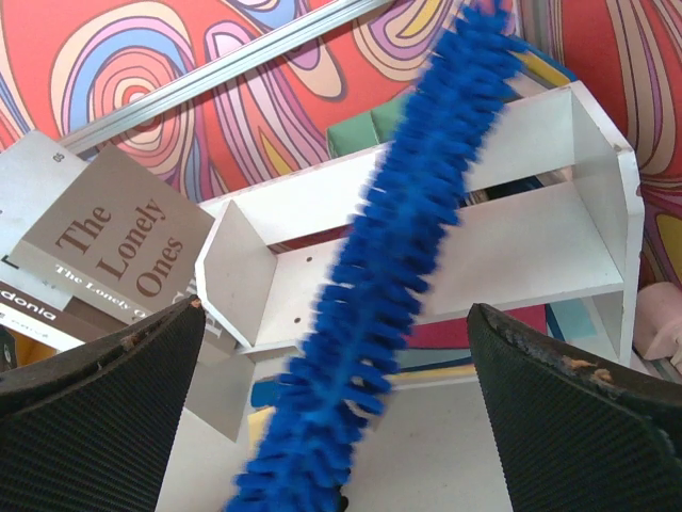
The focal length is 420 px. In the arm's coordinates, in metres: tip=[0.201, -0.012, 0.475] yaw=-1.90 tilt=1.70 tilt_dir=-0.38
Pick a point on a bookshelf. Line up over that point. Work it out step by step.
Bookshelf: pixel (565, 240)
Spot straight below the gripper: (466, 509)
Error right in the picture ≈ 0.143 m
Error up in the picture ≈ 0.217 m
Picture right, in the arm's axes = (cos(yaw), sin(yaw)) = (cos(-1.90), sin(-1.90)) = (-0.323, -0.946)
Picture up, in the arm's axes = (-sin(yaw), cos(yaw)) = (0.946, -0.323)
Move = error right * picture right + error up * picture up = 0.143 * (-0.323, -0.946) + 0.217 * (0.946, -0.323) = (0.159, -0.205) m
Target = tip + move = (0.201, -0.012) + (0.159, -0.205) = (0.360, -0.217) m
Length of the move = sqrt(0.159^2 + (-0.205)^2) = 0.259 m
Lined up to begin with (within 0.02 m)? 0.259 >= 0.02, so no
